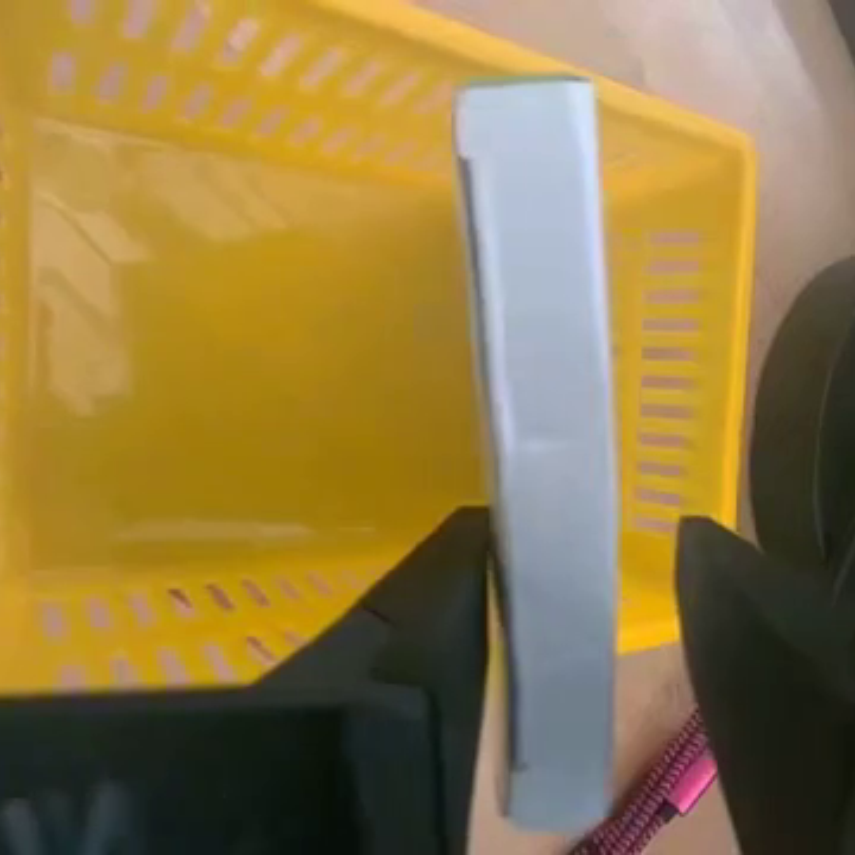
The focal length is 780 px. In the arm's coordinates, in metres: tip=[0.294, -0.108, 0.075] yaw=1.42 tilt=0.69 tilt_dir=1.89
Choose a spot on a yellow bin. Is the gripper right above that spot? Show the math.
Yellow bin: pixel (124, 359)
Going straight down, the gripper lands at: (344, 483)
Gap right in the picture ~ -0.046 m
Gap up in the picture ~ 0.028 m
Picture right, in the arm's axes = (cos(yaw), sin(yaw)) = (cos(1.42), sin(1.42)) = (0.150, 0.989)
Picture up, in the arm's axes = (-sin(yaw), cos(yaw)) = (-0.989, 0.150)
Move = gap right * picture right + gap up * picture up = -0.046 * (0.150, 0.989) + 0.028 * (-0.989, 0.150) = (-0.035, -0.041) m
Goal = tip + move = (0.294, -0.108) + (-0.035, -0.041) = (0.259, -0.149) m
Distance to move = sqrt((-0.035)**2 + (-0.041)**2) = 0.054 m
Lined up (within 0.02 m)? 0.054 >= 0.02, so no
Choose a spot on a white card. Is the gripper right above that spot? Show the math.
White card: pixel (540, 428)
Going straight down, the gripper lands at: (344, 483)
Gap right in the picture ~ -0.021 m (as if seen from straight overhead; perspective puts the point's pixel right of the landing spot)
Gap up in the picture ~ 0.020 m
Picture right, in the arm's axes = (cos(yaw), sin(yaw)) = (cos(1.42), sin(1.42)) = (0.150, 0.989)
Picture up, in the arm's axes = (-sin(yaw), cos(yaw)) = (-0.989, 0.150)
Move = gap right * picture right + gap up * picture up = -0.021 * (0.150, 0.989) + 0.020 * (-0.989, 0.150) = (-0.023, -0.018) m
Goal = tip + move = (0.294, -0.108) + (-0.023, -0.018) = (0.271, -0.126) m
Distance to move = sqrt((-0.023)**2 + (-0.018)**2) = 0.029 m
Lined up (within 0.02 m)? 0.029 >= 0.02, so no
